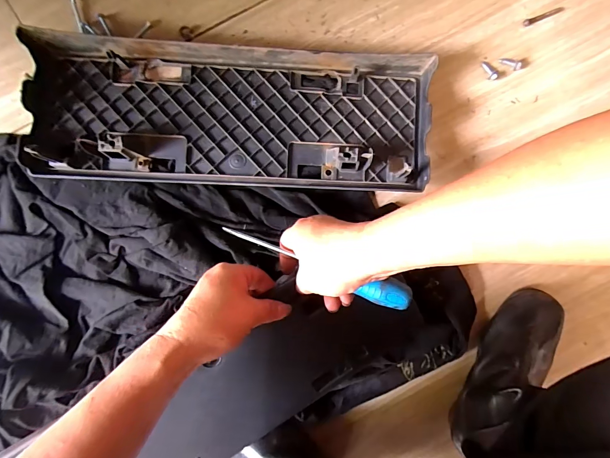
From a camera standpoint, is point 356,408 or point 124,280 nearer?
point 124,280

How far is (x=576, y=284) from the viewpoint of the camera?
459 millimetres

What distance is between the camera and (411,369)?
1.505ft

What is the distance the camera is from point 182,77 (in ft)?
1.36

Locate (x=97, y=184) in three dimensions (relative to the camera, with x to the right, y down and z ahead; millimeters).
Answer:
(-242, -53, 406)

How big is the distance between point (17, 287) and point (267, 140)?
35.7 cm

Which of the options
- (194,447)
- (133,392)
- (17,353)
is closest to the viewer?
(133,392)

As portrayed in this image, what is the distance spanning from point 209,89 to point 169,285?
246mm

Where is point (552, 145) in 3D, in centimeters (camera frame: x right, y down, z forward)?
(13.8, -4.7, 17.5)

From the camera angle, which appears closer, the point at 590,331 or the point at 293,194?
the point at 293,194

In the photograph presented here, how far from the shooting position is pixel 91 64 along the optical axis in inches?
16.36

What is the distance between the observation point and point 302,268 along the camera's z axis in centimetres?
30.6

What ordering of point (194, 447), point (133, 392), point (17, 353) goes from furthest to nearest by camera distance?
1. point (17, 353)
2. point (194, 447)
3. point (133, 392)

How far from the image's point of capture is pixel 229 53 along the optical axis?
0.39 m

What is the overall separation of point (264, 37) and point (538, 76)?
367 millimetres

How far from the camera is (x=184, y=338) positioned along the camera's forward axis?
0.27m

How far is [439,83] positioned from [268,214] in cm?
28.2

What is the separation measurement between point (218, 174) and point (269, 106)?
0.10 metres

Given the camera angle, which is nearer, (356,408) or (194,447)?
(194,447)

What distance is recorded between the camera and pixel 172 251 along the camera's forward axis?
0.40 m

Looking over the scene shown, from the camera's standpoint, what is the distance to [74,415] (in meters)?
0.25

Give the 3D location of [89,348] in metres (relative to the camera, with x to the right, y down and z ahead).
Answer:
(-0.268, 0.150, 0.442)

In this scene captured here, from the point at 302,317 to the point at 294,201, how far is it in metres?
0.14
